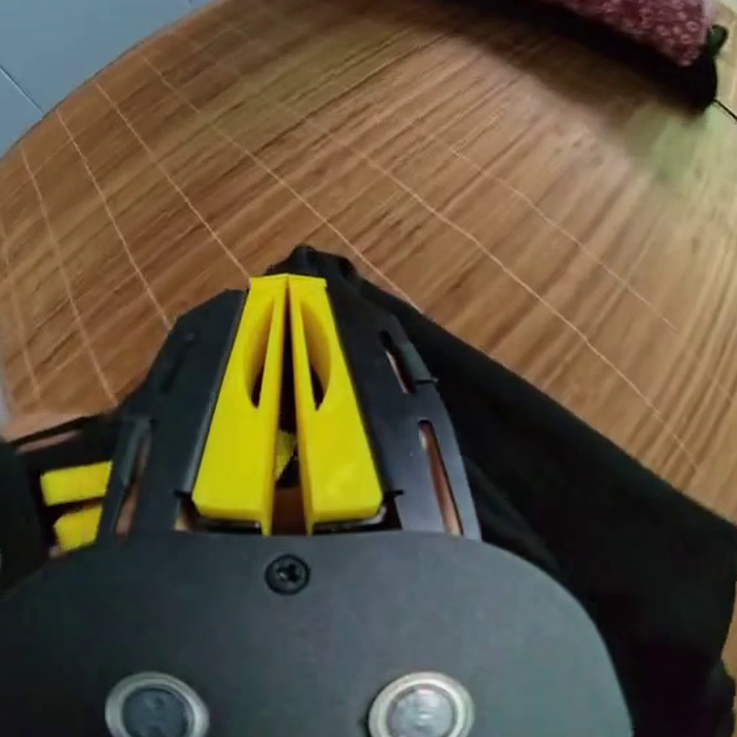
**Question:** Estimate depth: the point at (100,25). Use inches. Round it.
**Answer:** 23

**Question:** Estimate depth: the point at (135,35). Use inches. Round it.
**Answer:** 27

**Question:** Estimate depth: the point at (5,202). Use inches. Round it.
**Answer:** 12

**Question:** Estimate depth: the point at (49,210). Use inches. Round it.
**Answer:** 12

**Question:** Estimate depth: the point at (271,72). Use inches. Round it.
**Answer:** 13

**Question:** Estimate depth: the point at (225,100). Use inches. Round it.
**Answer:** 13

**Question:** How far are the point at (135,35) and the point at (214,524) from each other? Use inches. Round it.
**Answer:** 57

